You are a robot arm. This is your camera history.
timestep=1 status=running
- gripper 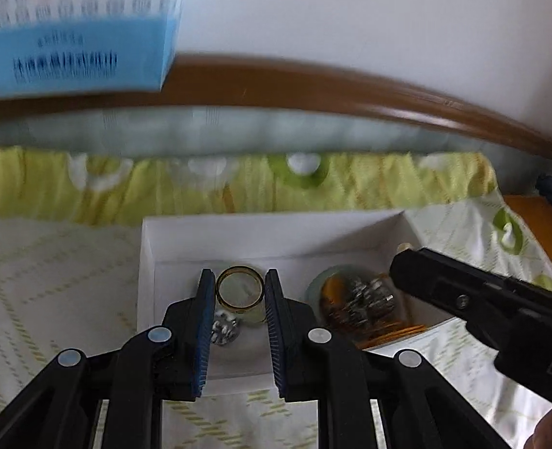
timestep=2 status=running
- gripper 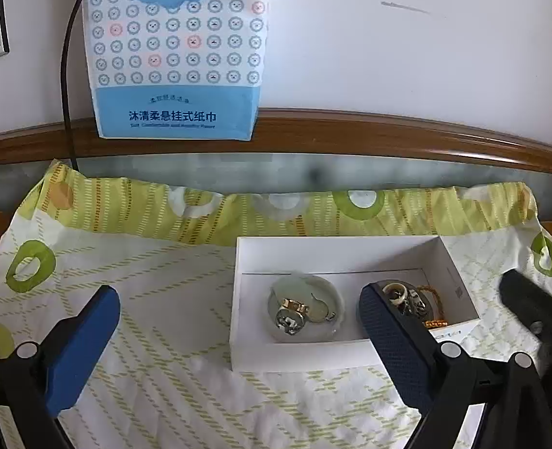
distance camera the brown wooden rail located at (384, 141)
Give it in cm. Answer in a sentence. The estimated depth of the brown wooden rail located at (384, 141) from the camera is 30.0 cm.
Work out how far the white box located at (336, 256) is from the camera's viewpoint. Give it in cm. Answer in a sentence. From the look of it, the white box located at (336, 256) is 25.3 cm from the camera.
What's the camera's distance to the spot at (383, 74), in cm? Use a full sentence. The distance from the camera to the spot at (383, 74) comes out to 28.7 cm.
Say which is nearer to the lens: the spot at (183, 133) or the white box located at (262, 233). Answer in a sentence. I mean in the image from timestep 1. Of the spot at (183, 133) and the white box located at (262, 233), nearest the camera position is the white box located at (262, 233).
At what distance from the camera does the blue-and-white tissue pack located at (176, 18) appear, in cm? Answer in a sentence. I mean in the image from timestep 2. Measured from the camera, the blue-and-white tissue pack located at (176, 18) is 17.4 cm away.
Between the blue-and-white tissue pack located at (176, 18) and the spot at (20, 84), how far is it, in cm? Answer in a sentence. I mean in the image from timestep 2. The segment joining the spot at (20, 84) and the blue-and-white tissue pack located at (176, 18) has a length of 26.6 cm.
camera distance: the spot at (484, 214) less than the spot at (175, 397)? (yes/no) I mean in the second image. no
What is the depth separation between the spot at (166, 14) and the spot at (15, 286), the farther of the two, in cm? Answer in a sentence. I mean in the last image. Behind the spot at (166, 14), at a greater camera distance, sits the spot at (15, 286), by 3.4 cm.
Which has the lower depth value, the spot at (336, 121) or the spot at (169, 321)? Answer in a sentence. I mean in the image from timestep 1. Of the two, the spot at (336, 121) and the spot at (169, 321), the one nearest the camera is the spot at (169, 321).
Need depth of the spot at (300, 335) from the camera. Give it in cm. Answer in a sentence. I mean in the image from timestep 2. From the look of it, the spot at (300, 335) is 22.0 cm from the camera.
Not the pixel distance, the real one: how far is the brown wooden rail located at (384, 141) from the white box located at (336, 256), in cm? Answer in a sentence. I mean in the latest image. The brown wooden rail located at (384, 141) and the white box located at (336, 256) sit about 14.2 cm from each other.
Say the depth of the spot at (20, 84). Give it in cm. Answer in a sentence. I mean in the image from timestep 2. The spot at (20, 84) appears at a camera distance of 24.5 cm.
